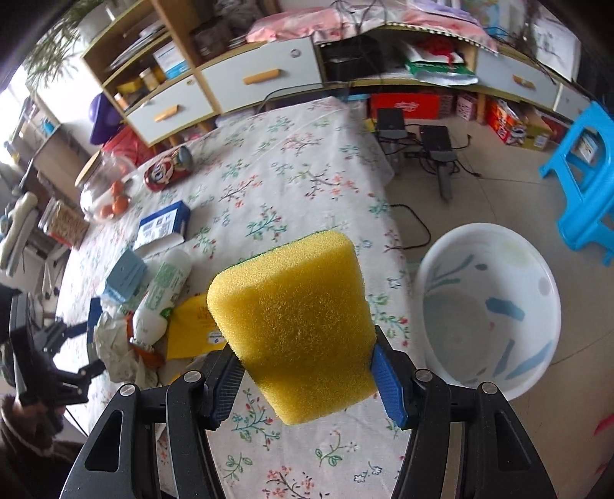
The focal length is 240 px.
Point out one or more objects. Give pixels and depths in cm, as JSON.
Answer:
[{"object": "white basin", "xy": [487, 307], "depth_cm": 30.1}, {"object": "yellow sponge", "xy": [296, 326], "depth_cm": 8.8}]

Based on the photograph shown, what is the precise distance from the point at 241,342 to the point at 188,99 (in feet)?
2.981

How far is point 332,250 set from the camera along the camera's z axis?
84 mm

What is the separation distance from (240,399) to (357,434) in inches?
4.11

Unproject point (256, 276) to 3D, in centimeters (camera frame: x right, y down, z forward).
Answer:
(-1.9, 0.2, 8.4)

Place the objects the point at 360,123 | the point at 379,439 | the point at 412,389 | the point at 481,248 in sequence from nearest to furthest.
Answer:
1. the point at 412,389
2. the point at 379,439
3. the point at 481,248
4. the point at 360,123

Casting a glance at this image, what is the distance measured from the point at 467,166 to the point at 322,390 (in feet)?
2.702

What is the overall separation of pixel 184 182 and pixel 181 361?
277 mm

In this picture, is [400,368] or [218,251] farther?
[218,251]

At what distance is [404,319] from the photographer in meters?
0.180

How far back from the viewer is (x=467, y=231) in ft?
0.689

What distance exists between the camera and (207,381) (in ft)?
0.237

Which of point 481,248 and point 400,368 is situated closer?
point 400,368

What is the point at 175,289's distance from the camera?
0.217 meters

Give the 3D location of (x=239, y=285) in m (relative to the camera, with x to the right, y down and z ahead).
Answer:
(-0.025, 0.006, 0.083)

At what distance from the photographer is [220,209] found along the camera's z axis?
282 millimetres

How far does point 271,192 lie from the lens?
0.271 metres

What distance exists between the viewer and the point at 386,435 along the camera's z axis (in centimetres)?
14.3
